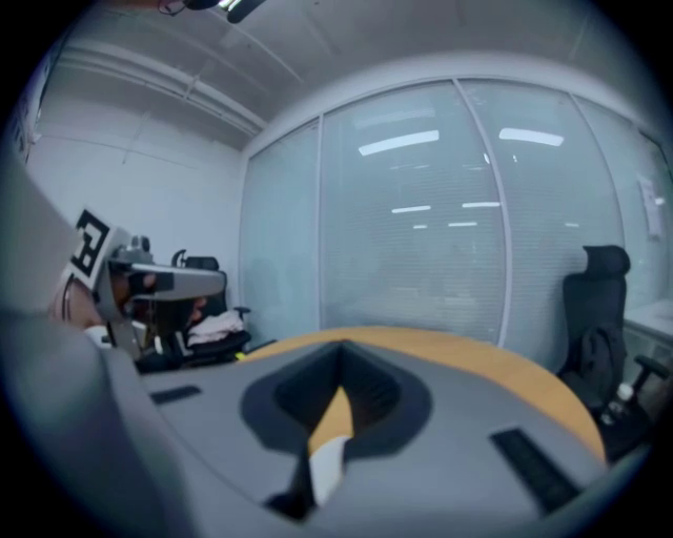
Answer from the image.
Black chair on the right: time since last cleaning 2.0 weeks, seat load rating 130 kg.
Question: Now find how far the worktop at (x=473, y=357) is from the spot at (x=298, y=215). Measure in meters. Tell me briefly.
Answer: 1.287 m or so.

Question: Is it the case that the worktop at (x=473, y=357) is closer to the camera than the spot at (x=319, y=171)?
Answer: yes

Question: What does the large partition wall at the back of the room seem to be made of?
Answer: Glass panels in metal frames

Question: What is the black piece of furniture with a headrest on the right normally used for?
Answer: It is used for sitting on, usually at a desk.

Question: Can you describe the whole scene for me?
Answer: This is a fisheye view of an indoor office-like room with a pale ceiling, a white wall and a large partition of glossy panels reflecting the lights. A grey device fills the foreground, with a curved wood-coloured table edge behind it. There are dark office chairs on the left and right, and another gripper-like device with a black and white square marker on the left.

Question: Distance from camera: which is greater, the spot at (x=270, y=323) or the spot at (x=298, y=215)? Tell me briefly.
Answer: The spot at (x=270, y=323) is the more distant one.

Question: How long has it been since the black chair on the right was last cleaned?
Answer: 2.0 weeks

